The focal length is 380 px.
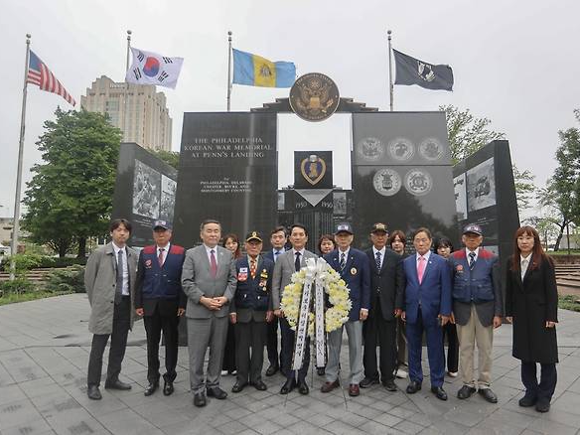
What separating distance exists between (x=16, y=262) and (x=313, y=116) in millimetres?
12128

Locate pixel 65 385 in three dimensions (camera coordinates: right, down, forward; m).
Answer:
(-2.65, 1.98, 4.53)

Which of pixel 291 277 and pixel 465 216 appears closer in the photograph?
pixel 291 277

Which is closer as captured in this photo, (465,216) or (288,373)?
(288,373)

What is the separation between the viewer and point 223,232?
7.22 metres

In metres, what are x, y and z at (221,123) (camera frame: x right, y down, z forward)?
(-1.36, -1.88, 7.58)

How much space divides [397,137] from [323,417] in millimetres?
5555

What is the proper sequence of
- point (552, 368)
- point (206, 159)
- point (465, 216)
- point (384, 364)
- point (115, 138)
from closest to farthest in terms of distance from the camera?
point (552, 368)
point (384, 364)
point (206, 159)
point (465, 216)
point (115, 138)

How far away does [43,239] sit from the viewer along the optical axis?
24.6m

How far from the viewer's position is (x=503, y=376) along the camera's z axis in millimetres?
4698

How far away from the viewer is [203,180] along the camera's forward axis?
7.33 m

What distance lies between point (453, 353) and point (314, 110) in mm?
8290

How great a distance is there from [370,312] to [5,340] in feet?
22.5

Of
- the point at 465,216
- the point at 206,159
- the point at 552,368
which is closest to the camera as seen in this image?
the point at 552,368

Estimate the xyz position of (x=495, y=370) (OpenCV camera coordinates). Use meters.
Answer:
(2.75, 2.06, 4.94)

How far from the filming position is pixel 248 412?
3.70 m

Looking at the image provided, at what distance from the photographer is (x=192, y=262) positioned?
415 centimetres

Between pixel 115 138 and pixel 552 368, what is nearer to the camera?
pixel 552 368

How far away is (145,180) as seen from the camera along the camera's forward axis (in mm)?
9723

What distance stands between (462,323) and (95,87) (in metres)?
39.0

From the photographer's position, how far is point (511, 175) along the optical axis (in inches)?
318

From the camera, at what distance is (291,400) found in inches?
157

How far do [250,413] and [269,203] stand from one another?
4.23 m
